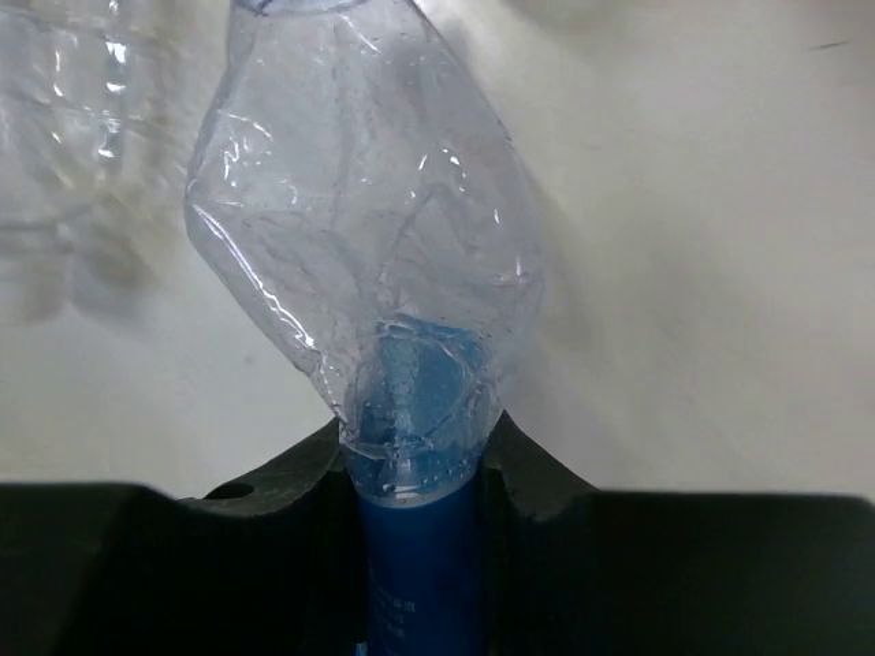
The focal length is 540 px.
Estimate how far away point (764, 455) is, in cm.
19.2
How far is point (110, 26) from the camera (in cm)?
17.6
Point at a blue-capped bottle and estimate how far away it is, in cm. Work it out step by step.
Location: (360, 211)
Edges: (287, 357), (539, 249)
Apparent size = sqrt((539 - 287)**2 + (357 - 249)**2) = 274 px
Physical size ~ 9.9 cm
Distance = focal length * physical size / apparent size = 540 * 9.9 / 274 = 19.5 cm
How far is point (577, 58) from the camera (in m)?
0.16
